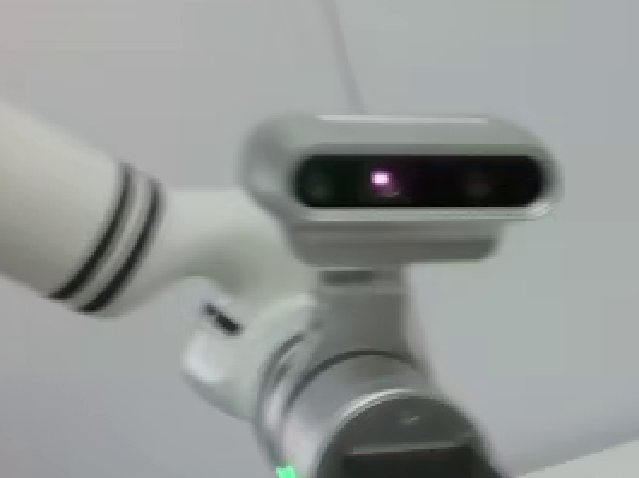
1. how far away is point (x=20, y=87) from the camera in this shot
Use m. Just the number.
0.884
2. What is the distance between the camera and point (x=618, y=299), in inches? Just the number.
36.3
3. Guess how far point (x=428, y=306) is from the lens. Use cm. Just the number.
90.9
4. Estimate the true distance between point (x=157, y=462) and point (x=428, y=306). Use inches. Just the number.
7.6
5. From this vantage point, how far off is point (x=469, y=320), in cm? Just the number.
91.3
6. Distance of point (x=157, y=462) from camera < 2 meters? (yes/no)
Yes.
